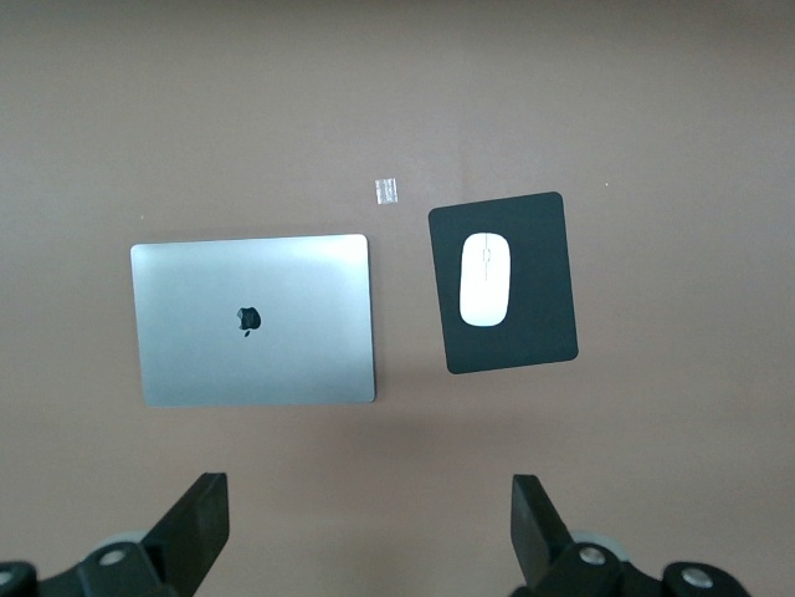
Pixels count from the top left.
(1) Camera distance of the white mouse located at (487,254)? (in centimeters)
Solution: Around 59.0 centimeters
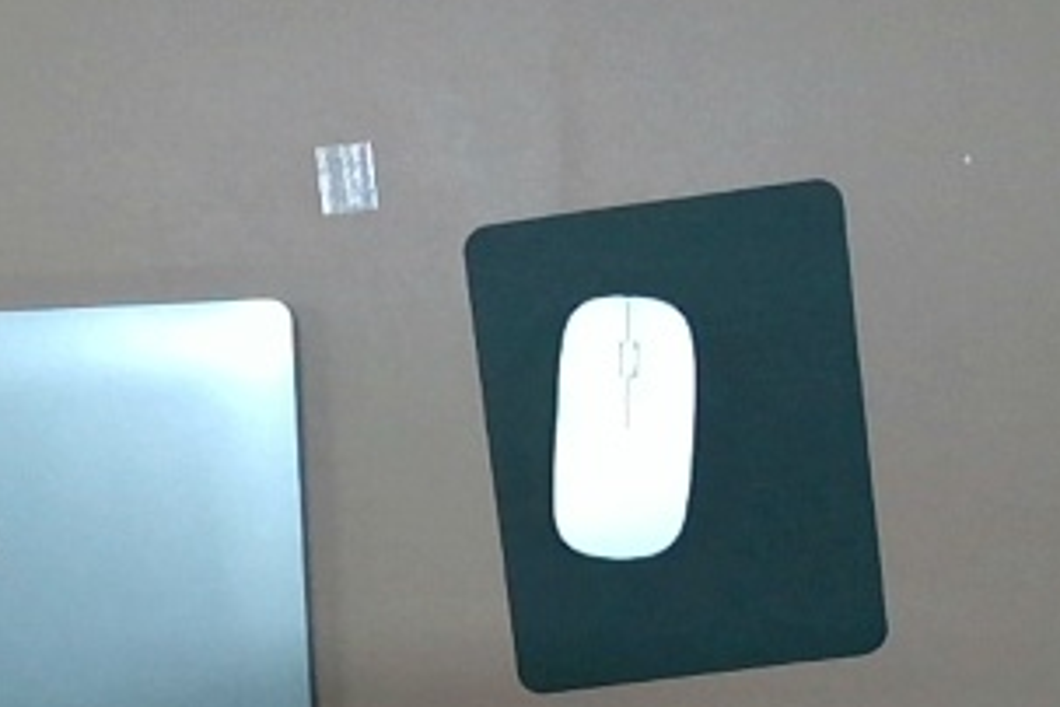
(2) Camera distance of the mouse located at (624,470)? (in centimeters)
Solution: Around 59.5 centimeters
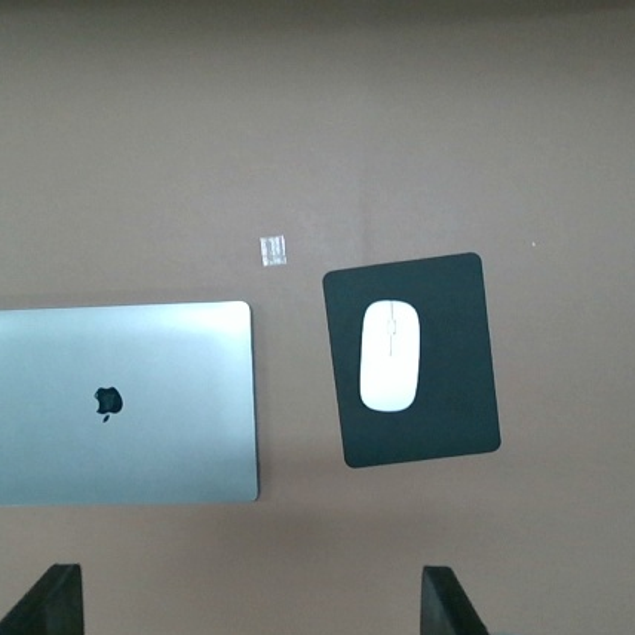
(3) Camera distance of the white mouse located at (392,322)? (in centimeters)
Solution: Around 59.4 centimeters
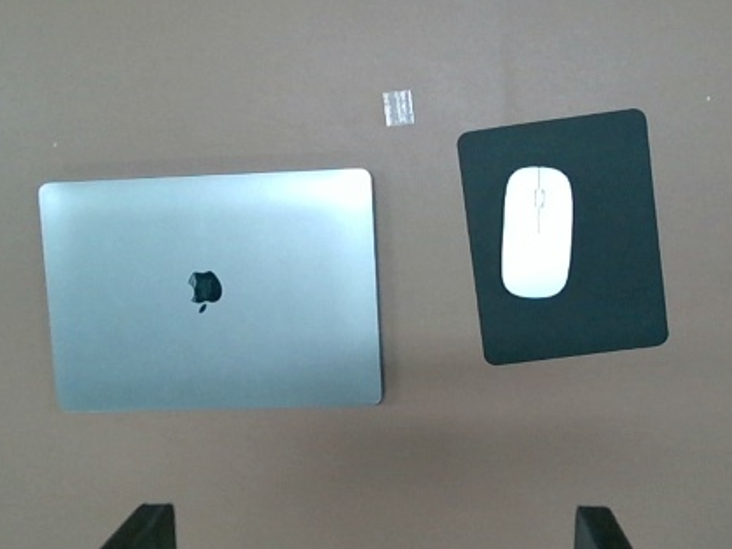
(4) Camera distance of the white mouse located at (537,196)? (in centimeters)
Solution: Around 58.9 centimeters
